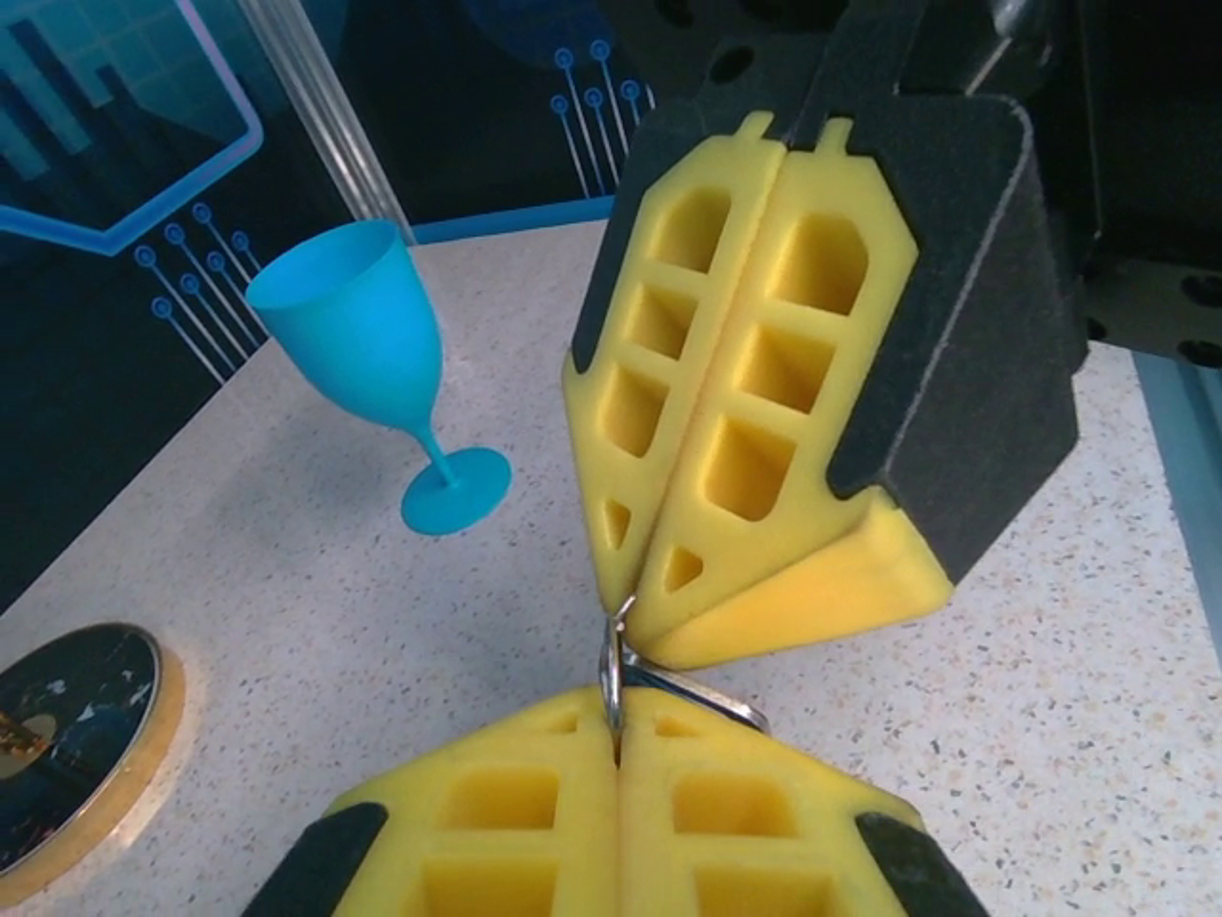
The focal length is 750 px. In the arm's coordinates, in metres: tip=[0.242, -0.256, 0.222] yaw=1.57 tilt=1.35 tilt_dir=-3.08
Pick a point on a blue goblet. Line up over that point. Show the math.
Blue goblet: pixel (373, 354)
Where the gripper would land: (621, 730)
Error right in the picture ~ -0.148 m
Error up in the picture ~ 0.259 m
Picture right, in the arm's axes = (cos(yaw), sin(yaw)) = (cos(1.57), sin(1.57)) = (0.001, 1.000)
Picture up, in the arm's axes = (-sin(yaw), cos(yaw)) = (-1.000, 0.001)
Move = error right * picture right + error up * picture up = -0.148 * (0.001, 1.000) + 0.259 * (-1.000, 0.001) = (-0.259, -0.148) m
Goal = tip + move = (0.242, -0.256) + (-0.259, -0.148) = (-0.017, -0.404) m
Distance to move = sqrt((-0.259)**2 + (-0.148)**2) = 0.298 m
Lined up before moving (within 0.02 m)? 0.298 >= 0.02, so no
